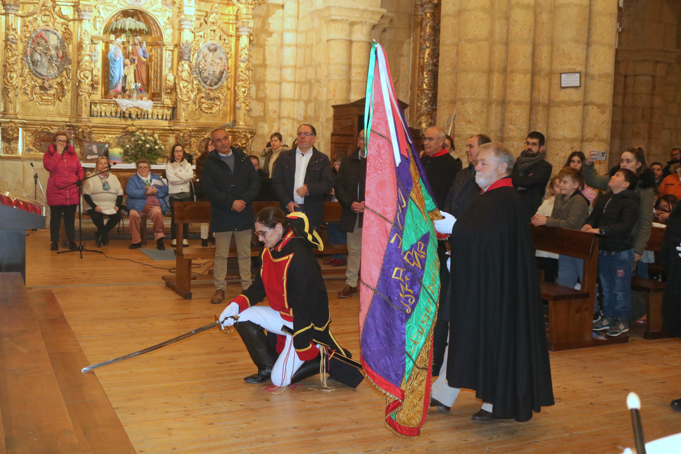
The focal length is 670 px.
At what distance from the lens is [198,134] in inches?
526

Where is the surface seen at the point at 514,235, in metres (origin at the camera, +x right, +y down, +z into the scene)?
(0.95, 0.05, 3.65)

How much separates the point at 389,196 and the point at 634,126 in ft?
39.9

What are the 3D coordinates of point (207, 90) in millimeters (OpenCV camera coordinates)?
(-2672, -2750, 13406)

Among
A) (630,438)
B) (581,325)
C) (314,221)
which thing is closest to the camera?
(630,438)

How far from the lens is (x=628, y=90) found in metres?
13.8

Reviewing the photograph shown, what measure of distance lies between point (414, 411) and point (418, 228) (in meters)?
0.92

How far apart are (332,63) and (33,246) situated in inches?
251

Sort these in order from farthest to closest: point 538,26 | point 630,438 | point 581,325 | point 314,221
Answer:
point 538,26 > point 314,221 > point 581,325 > point 630,438

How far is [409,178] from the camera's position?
3.37 m

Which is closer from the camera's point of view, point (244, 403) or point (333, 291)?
point (244, 403)

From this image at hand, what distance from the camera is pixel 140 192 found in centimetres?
1006

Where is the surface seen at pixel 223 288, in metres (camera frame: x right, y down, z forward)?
(-1.17, 0.62, 6.66)

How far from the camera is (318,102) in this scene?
43.4 ft

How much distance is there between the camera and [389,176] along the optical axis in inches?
129

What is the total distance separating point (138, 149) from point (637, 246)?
910 centimetres

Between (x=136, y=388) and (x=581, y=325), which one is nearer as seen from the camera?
(x=136, y=388)

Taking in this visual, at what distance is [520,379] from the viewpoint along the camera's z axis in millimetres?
3572

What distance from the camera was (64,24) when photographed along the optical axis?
488 inches

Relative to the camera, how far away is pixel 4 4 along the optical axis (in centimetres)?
1165

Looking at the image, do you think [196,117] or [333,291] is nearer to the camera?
[333,291]

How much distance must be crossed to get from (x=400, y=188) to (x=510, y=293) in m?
0.88

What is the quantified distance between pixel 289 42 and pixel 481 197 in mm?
10873
